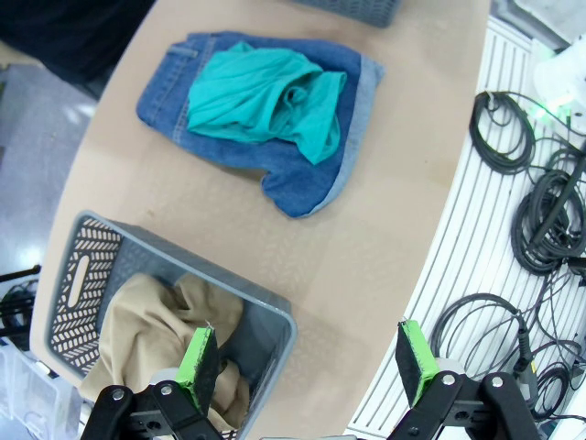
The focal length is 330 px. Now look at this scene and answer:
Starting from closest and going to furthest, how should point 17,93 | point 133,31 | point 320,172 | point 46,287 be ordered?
point 320,172 < point 46,287 < point 133,31 < point 17,93

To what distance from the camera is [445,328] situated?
589mm

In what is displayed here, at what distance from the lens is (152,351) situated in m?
0.33

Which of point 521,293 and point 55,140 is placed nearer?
point 521,293

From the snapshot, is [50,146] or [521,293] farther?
[50,146]

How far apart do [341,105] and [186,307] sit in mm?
344

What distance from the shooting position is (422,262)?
458mm

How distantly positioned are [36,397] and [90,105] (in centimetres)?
162.9

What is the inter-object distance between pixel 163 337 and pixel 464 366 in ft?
1.85

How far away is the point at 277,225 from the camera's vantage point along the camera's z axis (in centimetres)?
47.0

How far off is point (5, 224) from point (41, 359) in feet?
4.80

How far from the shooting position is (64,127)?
4.524 feet

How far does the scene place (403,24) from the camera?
0.47 m

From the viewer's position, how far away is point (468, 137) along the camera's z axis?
60.6 cm

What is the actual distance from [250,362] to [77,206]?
0.39 m

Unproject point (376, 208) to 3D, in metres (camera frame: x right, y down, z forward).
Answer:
(0.120, -0.019, 0.465)

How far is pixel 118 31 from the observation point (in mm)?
512

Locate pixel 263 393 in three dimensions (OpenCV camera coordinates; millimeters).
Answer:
(-33, 191, 335)

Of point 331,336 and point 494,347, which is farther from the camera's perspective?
point 494,347

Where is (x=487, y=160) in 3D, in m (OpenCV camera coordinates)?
(0.400, -0.124, 0.595)

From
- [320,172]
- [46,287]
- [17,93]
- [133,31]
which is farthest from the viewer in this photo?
[17,93]

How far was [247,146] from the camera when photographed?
42.6 centimetres

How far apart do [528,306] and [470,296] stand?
16.3 centimetres
